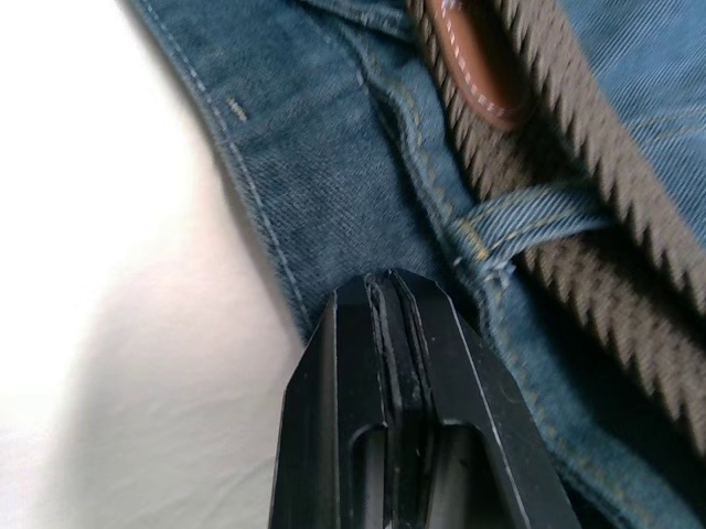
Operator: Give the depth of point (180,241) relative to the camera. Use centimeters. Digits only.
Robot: 10.2
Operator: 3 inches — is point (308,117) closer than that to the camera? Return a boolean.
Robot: False
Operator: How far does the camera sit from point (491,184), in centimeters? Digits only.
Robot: 9.5
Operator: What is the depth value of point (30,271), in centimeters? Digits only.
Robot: 9.7
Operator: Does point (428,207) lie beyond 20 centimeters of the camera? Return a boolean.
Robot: False
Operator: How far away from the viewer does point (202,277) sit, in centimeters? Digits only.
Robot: 10.1
